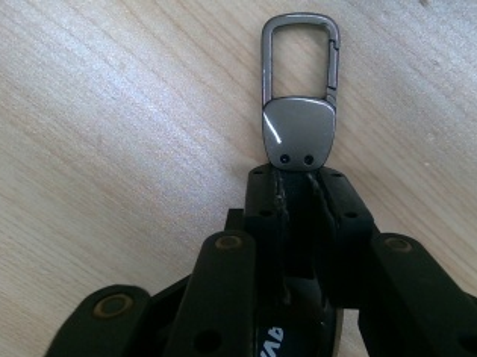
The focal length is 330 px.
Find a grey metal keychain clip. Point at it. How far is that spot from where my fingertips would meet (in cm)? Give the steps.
Where the fingertips would meet: at (293, 200), depth ≈ 11.2 cm
Grey metal keychain clip: at (297, 124), depth ≈ 8.2 cm
Ahead = object depth - fingertip depth = 8.2 - 11.2 = -3.0 cm
Right of the fingertips ≈ -0.1 cm
Down from the fingertips ≈ -2.1 cm
Distance = √(ahead² + right² + down²) = √((-3.0)² + (-0.1)² + (-2.1)²) = 3.7 cm
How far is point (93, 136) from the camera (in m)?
0.103
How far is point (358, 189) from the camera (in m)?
0.106
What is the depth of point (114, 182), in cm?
10.7
